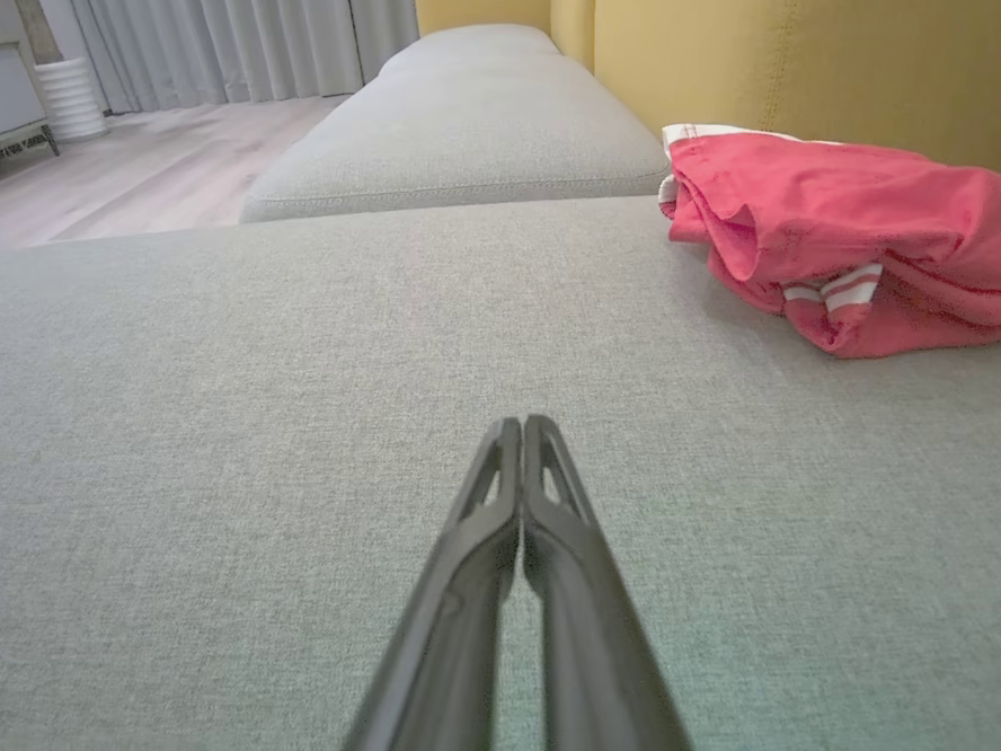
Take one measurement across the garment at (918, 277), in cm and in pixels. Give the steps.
Real size ≈ 8.3 cm
Opposite edges: (909, 350), (935, 162)
Size in the image = √((935 − 909)² + (350 − 162)²) = 190 px
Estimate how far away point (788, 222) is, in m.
0.216
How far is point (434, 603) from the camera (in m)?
0.066
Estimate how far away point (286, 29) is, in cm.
331.4
